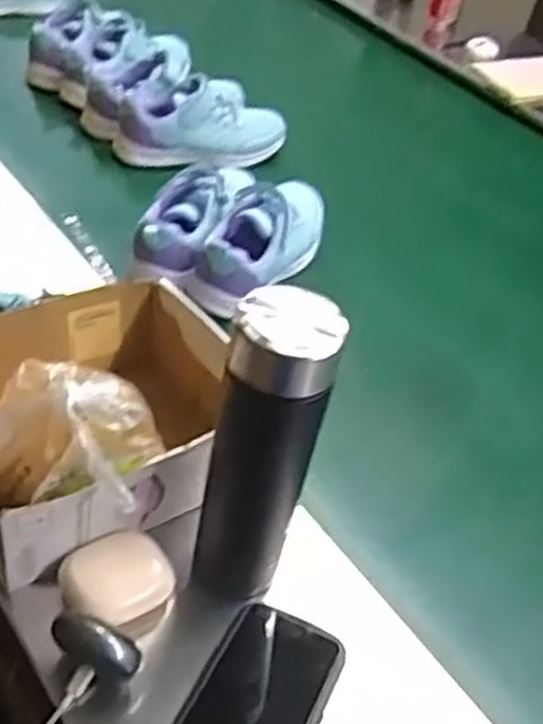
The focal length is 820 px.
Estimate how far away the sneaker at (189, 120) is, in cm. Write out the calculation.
Edges: (116, 122), (285, 120)
Physical size parallel to the image plane ≈ 21.1 cm
Apparent size = √((285 - 116)² + (122 - 120)²) = 169 px
Distance = focal length · physical size / apparent size = 820 · 21.1 / 169 = 102.4 cm
